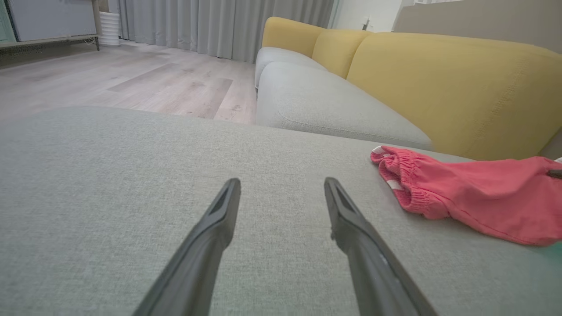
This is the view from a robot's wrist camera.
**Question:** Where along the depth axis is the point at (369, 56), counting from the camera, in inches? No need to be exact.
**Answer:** Its depth is about 51 inches.

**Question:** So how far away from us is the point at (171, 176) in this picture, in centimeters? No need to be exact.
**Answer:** Roughly 23 centimeters.

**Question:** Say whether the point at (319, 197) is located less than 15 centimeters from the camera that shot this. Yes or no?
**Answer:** no

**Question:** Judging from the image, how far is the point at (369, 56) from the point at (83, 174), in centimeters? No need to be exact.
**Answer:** Estimated: 149 centimeters.

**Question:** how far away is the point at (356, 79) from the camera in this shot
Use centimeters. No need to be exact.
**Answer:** 142 centimeters.

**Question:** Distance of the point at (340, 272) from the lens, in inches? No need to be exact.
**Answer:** Close to 7 inches.

